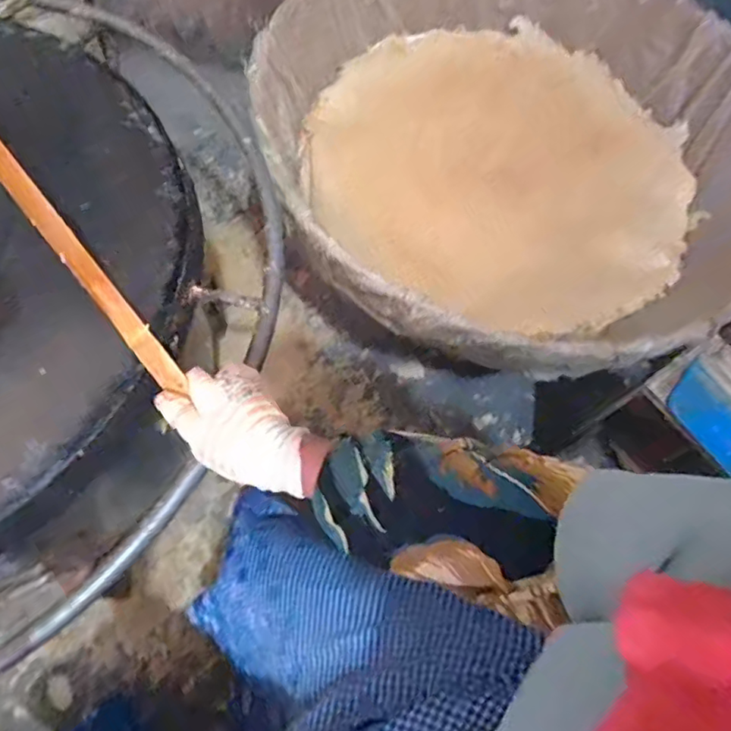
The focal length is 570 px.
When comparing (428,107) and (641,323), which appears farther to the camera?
(428,107)

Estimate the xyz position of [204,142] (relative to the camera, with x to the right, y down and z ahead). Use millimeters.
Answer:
(-370, -511, 1239)

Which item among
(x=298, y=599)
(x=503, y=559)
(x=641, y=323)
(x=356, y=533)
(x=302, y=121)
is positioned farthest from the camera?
(x=302, y=121)

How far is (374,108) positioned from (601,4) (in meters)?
0.478

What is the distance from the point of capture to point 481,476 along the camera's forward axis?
388 millimetres

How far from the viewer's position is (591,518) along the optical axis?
1.096ft

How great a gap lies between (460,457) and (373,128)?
714 millimetres

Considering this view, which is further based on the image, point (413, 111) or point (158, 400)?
point (413, 111)

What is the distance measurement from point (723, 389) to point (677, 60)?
0.608 metres

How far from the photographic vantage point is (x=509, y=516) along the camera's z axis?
1.203 ft

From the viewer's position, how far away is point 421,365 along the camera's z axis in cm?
111.5

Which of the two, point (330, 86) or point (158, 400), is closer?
point (158, 400)

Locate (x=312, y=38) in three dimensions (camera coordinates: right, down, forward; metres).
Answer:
(-0.087, -0.530, 0.868)

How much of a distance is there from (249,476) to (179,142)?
3.397ft

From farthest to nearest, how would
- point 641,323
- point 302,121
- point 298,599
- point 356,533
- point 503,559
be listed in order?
point 302,121, point 641,323, point 298,599, point 356,533, point 503,559

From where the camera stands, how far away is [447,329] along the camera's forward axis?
0.643 m

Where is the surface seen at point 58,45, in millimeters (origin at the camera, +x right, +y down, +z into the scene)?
(-361, -376, 616)

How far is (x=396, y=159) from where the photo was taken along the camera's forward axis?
37.36 inches

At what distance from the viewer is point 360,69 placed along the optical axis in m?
0.951

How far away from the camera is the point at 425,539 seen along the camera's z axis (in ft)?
1.318

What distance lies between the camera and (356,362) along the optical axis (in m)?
1.118

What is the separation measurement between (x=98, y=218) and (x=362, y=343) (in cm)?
66.4

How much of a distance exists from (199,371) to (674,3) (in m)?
0.976
